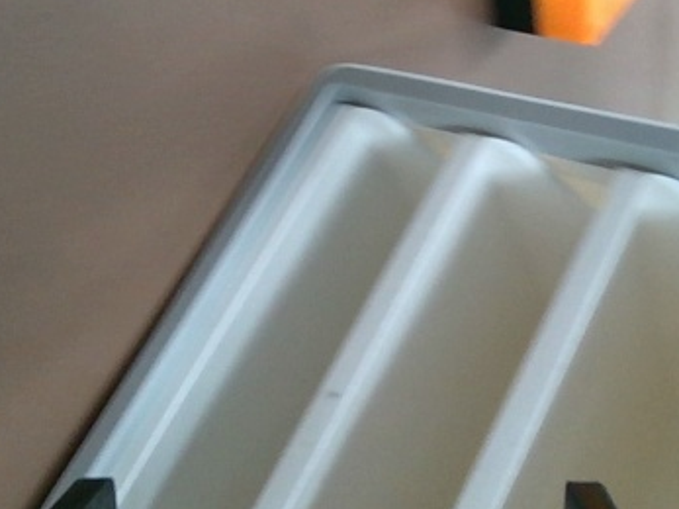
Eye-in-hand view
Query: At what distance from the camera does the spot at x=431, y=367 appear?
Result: It's 320 mm away.
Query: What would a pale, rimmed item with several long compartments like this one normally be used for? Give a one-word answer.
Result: Storage
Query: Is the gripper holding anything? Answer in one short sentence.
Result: The gripper doesn't appear to be holding anything.
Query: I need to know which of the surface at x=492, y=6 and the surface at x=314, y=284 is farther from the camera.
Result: I'd go with the surface at x=492, y=6.
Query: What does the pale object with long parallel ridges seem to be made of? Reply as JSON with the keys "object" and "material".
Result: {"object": "pale ridged object", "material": "plastic"}
